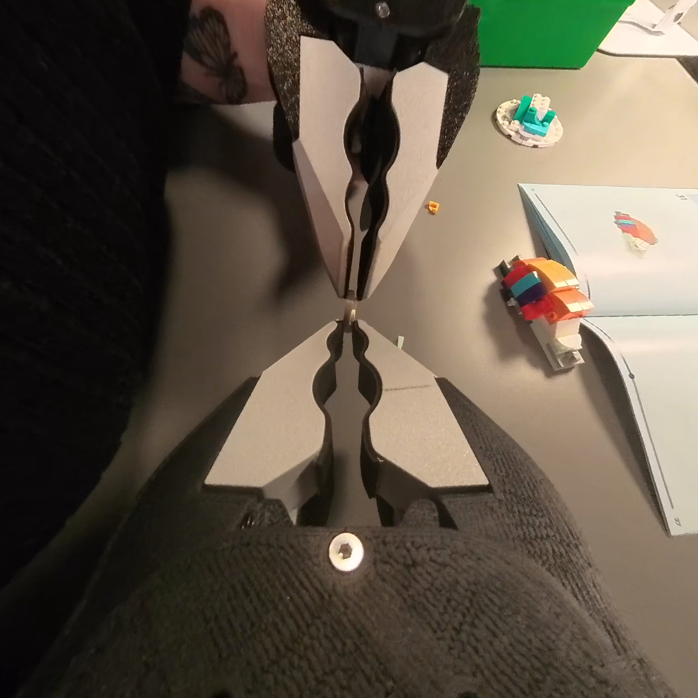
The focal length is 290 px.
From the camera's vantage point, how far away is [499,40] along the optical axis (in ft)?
0.954

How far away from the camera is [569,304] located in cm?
16.2

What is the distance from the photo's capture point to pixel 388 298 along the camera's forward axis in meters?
0.187

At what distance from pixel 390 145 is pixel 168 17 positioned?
0.168 meters

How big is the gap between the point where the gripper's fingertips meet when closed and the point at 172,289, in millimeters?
109

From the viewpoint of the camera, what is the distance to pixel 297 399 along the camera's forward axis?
0.088m

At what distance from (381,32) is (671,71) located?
1.579 feet

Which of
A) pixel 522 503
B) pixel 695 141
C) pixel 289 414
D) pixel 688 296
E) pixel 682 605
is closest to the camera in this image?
pixel 522 503

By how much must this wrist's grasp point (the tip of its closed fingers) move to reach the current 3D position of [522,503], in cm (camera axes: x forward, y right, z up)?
(-9.2, 3.6, -4.6)

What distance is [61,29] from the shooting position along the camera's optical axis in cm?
9.9

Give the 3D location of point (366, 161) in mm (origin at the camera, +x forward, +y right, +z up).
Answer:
(155, 10, 99)

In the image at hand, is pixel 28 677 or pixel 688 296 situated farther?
pixel 688 296

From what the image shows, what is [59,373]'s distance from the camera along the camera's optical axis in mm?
95

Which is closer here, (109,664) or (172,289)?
(109,664)

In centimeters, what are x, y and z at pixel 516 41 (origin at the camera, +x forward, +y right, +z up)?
(29.4, 16.8, 30.9)

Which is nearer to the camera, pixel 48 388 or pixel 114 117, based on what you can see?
pixel 48 388

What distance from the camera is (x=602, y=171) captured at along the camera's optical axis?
10.25 inches

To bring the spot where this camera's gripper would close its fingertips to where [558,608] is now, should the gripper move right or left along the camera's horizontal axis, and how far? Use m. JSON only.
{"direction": "right", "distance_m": 0.032}

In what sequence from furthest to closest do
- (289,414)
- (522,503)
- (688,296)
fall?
(688,296) → (289,414) → (522,503)

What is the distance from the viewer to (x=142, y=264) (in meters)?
0.136

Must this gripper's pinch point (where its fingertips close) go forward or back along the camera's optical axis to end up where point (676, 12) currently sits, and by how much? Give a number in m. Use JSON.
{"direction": "forward", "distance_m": 0.201}

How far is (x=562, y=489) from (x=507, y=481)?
0.393ft

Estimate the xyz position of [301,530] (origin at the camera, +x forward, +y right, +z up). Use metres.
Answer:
(0.053, -0.009, -0.033)

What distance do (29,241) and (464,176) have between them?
0.267 meters

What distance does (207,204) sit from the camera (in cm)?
20.3

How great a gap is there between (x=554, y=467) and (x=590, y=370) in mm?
68

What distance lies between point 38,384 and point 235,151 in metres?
0.214
